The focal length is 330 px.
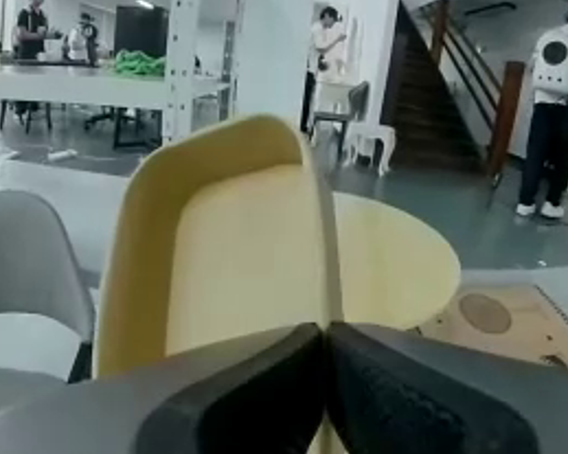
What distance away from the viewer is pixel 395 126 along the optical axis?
3.414m

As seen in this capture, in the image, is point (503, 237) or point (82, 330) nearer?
point (82, 330)

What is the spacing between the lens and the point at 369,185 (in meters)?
2.637

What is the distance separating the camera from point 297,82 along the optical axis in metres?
0.953

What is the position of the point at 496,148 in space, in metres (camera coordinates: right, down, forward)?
(2.321, -0.800, 3.101)

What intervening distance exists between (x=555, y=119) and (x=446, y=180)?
112.1 cm

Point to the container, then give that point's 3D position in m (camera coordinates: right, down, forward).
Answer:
[218,259], at (-0.033, 0.017, 0.168)

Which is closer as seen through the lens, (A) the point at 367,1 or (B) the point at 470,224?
(B) the point at 470,224

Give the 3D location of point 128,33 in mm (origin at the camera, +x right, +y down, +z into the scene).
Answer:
(-1323, -1535, 2307)

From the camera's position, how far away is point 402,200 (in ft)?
7.744

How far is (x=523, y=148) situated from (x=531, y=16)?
1.900 m

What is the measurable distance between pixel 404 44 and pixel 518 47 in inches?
102.09

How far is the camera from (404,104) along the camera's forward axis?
3.638 m

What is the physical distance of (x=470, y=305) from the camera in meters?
1.398

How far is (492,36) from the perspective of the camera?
13.391ft

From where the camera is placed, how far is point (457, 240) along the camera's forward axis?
5.892 feet

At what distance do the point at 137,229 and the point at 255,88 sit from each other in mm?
904

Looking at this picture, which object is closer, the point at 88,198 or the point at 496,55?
the point at 88,198
